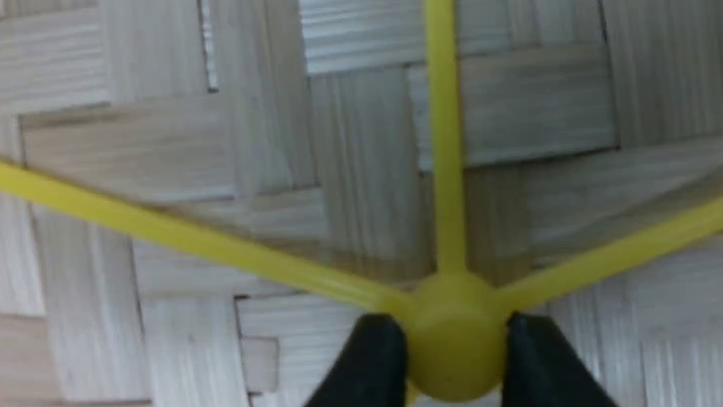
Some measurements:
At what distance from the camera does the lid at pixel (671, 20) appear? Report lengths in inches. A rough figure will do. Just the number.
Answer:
5
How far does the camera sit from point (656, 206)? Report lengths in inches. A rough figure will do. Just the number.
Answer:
5
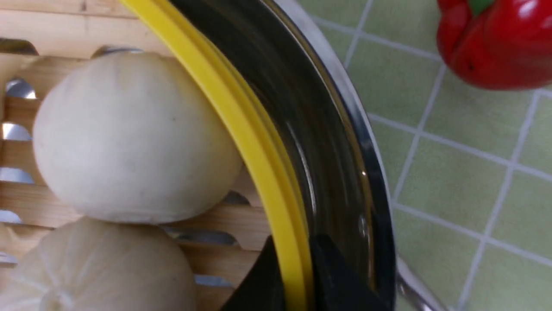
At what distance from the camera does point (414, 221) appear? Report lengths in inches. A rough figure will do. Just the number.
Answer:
8
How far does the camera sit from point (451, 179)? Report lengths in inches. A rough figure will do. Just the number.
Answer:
8
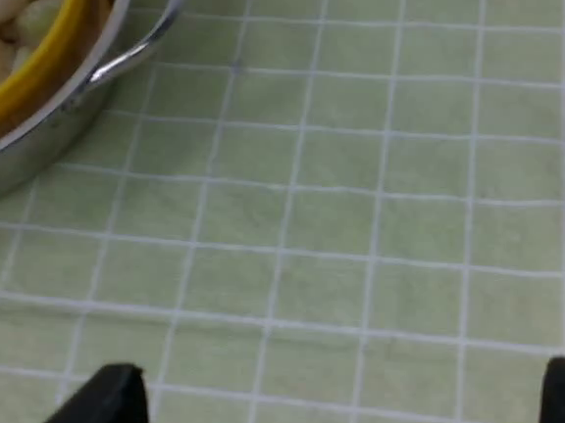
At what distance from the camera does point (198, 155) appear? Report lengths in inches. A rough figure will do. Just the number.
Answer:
20
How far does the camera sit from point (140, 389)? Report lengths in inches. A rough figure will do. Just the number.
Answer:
5
